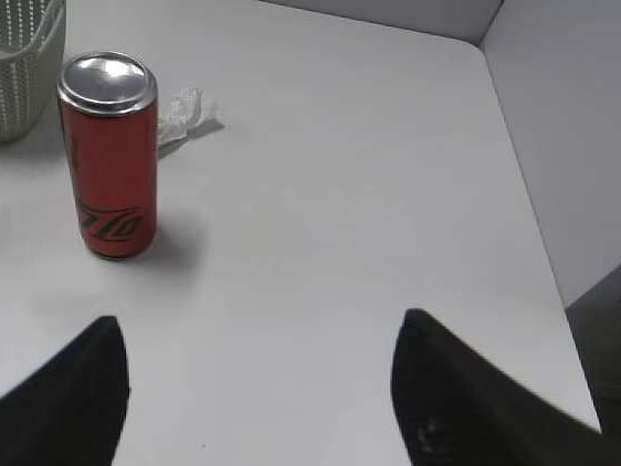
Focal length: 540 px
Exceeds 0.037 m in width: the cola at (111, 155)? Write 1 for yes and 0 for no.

1

